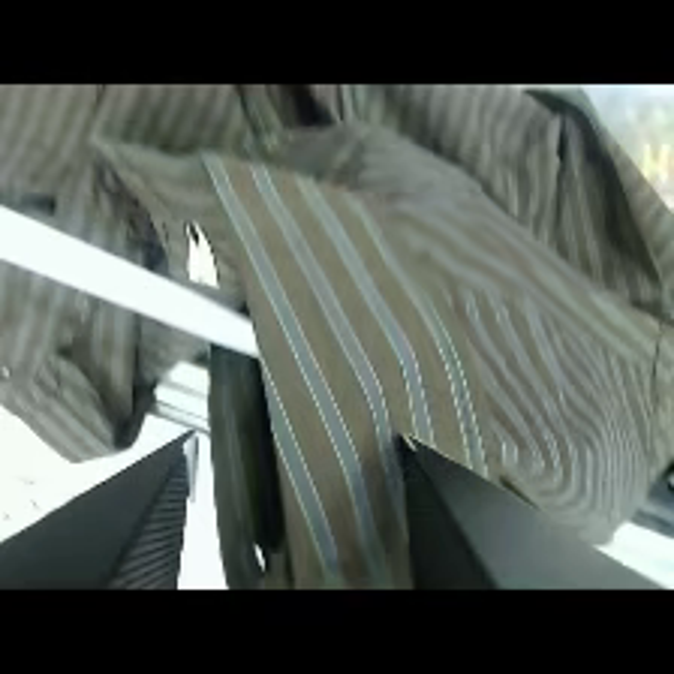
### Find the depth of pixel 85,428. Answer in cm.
46.9

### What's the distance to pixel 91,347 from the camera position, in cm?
46.5

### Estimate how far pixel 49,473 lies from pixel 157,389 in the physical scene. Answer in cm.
10.1

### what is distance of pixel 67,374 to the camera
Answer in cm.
46.4

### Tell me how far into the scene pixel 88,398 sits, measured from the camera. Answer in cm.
46.7

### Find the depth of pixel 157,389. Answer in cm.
47.4

